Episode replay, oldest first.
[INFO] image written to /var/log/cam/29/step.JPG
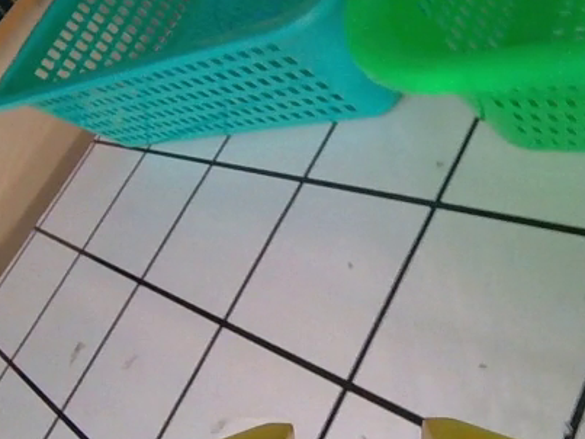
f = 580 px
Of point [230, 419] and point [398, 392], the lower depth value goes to point [398, 392].
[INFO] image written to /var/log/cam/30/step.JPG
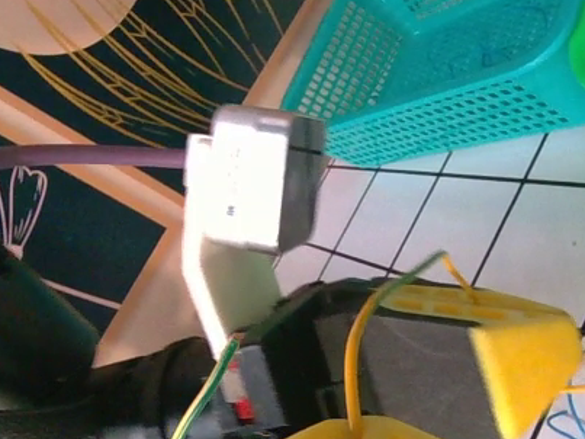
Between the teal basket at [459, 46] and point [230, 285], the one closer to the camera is point [230, 285].
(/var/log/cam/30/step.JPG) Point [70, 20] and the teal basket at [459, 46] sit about 16.4 in from each other.
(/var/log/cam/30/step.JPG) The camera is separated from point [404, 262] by 19.5 in.
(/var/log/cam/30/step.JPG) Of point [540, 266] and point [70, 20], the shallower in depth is point [540, 266].
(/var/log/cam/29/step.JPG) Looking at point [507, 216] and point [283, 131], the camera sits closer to point [507, 216].
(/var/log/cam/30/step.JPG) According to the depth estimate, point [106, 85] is 26.1 in from the camera.
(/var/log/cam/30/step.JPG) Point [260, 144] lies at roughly 6.6 in from the camera.
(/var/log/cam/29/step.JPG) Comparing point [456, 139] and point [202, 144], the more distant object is point [202, 144].
